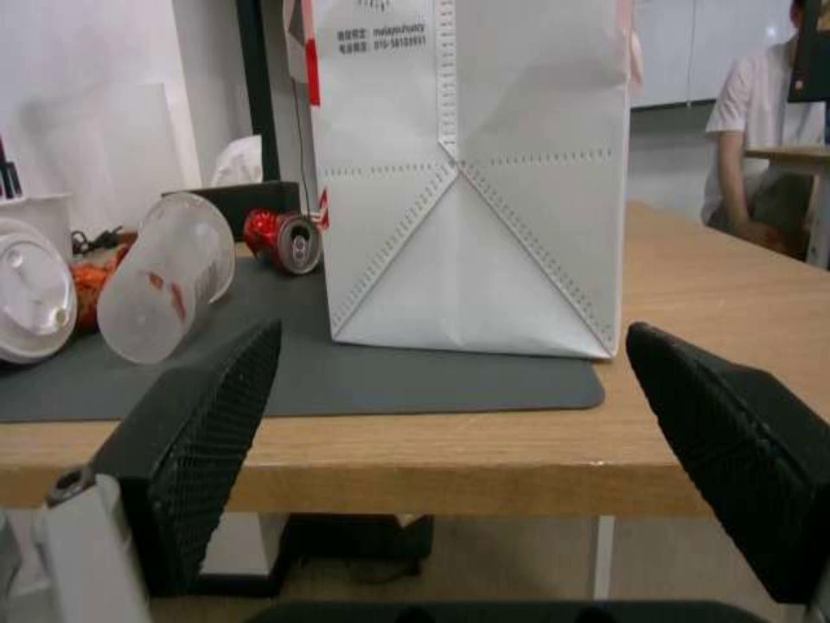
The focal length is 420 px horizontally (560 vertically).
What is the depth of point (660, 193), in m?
2.718
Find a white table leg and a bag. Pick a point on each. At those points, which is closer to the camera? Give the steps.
White table leg: pixel (603, 537), depth ≈ 83.7 cm
Bag: pixel (471, 118), depth ≈ 25.4 cm
Compare the depths: 25.4 < 83.7
Answer: bag
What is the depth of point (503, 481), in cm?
17.7
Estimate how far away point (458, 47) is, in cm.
24.9
